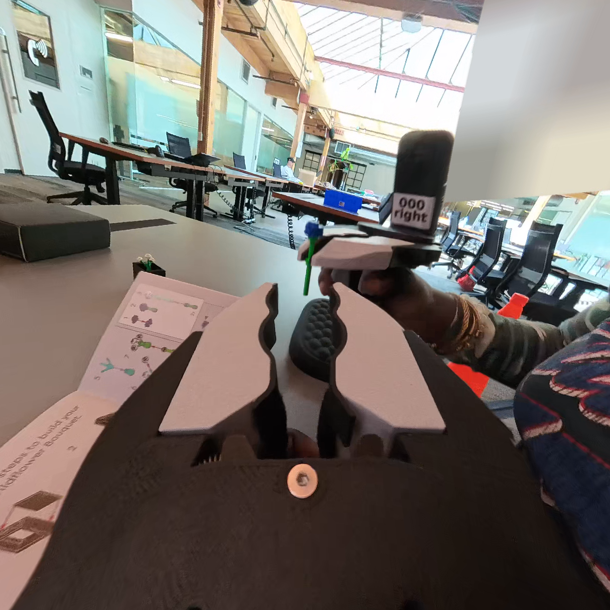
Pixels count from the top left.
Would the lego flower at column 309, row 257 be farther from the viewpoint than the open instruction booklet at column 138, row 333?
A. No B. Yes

A

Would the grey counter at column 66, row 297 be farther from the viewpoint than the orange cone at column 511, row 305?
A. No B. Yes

A

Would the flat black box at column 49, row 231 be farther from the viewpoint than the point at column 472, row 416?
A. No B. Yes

B

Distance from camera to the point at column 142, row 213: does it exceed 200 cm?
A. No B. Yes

A

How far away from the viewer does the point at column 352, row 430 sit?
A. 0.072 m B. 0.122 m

A

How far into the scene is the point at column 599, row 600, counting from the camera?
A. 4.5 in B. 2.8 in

A

